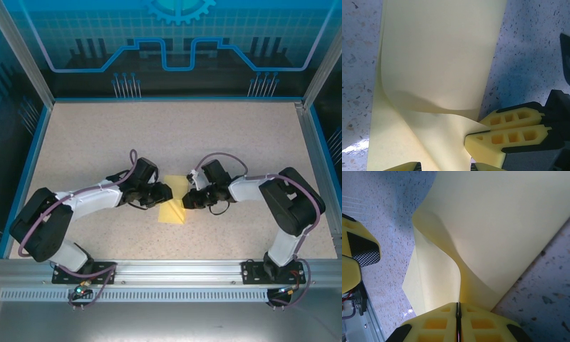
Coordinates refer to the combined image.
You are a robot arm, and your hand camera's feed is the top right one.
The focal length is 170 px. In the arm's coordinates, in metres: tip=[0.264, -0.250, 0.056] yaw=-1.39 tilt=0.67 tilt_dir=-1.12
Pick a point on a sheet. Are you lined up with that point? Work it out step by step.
Sheet: pixel (435, 57)
Spot straight below the gripper: (408, 137)
Offset right in the picture ~ 0.025 m
Offset up in the picture ~ 0.057 m
Picture right, in the arm's axes = (cos(yaw), sin(yaw)) = (cos(-1.39), sin(-1.39)) = (0.180, -0.984)
Picture up, in the arm's axes = (-sin(yaw), cos(yaw)) = (0.984, 0.180)
Move = offset right * picture right + offset up * picture up = 0.025 * (0.180, -0.984) + 0.057 * (0.984, 0.180) = (0.061, -0.014) m
Goal = tip + move = (0.264, -0.250) + (0.061, -0.014) = (0.325, -0.264) m
Length of the move = sqrt(0.061**2 + (-0.014)**2) = 0.063 m
Lined up (within 0.02 m)? 0.063 >= 0.02, so no
